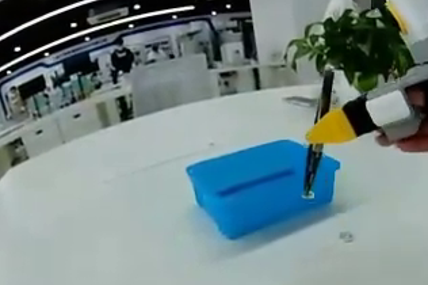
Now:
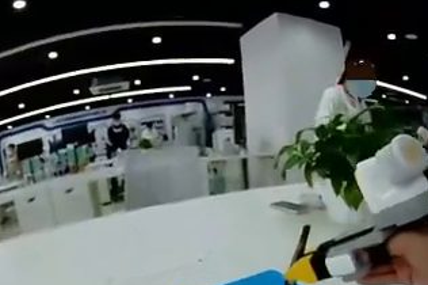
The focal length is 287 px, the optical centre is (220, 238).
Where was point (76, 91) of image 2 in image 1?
[73, 24]
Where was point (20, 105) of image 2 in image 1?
[16, 48]
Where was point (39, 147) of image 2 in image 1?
[42, 83]
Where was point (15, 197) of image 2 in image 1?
[22, 133]
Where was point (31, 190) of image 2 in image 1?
[38, 124]
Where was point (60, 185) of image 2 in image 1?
[67, 113]
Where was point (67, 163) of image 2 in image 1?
[72, 95]
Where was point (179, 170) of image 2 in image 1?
[187, 79]
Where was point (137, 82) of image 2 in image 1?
[136, 6]
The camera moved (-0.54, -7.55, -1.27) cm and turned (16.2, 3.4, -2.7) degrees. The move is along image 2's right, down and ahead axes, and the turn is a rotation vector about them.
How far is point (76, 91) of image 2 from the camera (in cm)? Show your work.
In image 1: (73, 24)
Lens distortion: too large to triangulate
Depth by eye ~ 440.0 cm
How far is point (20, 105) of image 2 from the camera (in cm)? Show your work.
In image 1: (16, 48)
Lens distortion: too large to triangulate
Depth by eye ~ 410.4 cm
